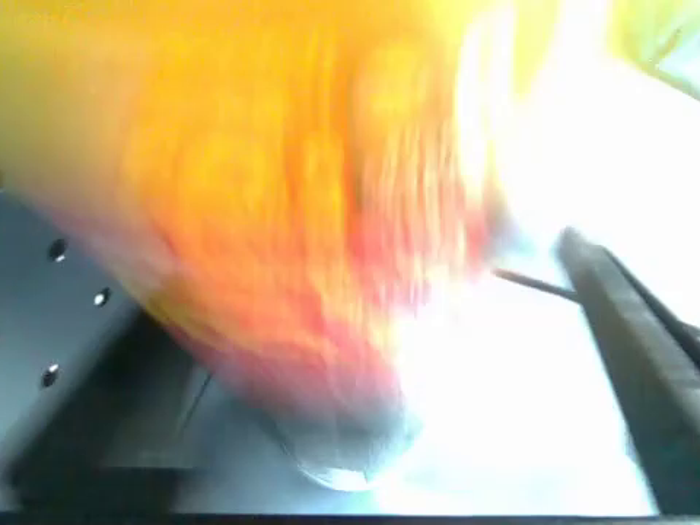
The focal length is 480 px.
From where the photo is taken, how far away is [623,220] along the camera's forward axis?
261 millimetres

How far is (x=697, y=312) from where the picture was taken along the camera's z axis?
0.231 m

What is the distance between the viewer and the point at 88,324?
0.125 m

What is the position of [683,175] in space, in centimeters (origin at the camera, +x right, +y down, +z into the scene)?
(19.8, -5.2, 28.2)

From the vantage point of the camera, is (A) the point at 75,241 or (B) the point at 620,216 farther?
(B) the point at 620,216

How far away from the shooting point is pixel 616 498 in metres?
0.188

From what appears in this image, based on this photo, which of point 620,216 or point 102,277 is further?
point 620,216

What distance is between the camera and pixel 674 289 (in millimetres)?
238

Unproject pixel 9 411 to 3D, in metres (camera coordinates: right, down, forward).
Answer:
(-0.076, 0.033, 0.107)

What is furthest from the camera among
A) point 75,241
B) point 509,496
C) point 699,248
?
point 699,248

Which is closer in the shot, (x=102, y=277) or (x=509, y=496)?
(x=102, y=277)

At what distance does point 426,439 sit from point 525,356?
60mm

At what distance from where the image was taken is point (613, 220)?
0.260 meters

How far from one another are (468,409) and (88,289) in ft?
0.503

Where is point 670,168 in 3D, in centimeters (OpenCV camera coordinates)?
(19.2, -5.6, 28.4)

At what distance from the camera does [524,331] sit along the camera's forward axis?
0.224 m

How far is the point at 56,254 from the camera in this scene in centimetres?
10.9

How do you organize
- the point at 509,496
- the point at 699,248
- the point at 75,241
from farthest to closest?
the point at 699,248 → the point at 509,496 → the point at 75,241

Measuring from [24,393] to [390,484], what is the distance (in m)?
0.131

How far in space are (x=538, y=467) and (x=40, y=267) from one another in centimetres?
18.7

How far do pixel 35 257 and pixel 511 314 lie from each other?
19.3 centimetres

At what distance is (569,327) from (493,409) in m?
0.057

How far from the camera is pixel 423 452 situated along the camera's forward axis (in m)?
0.194
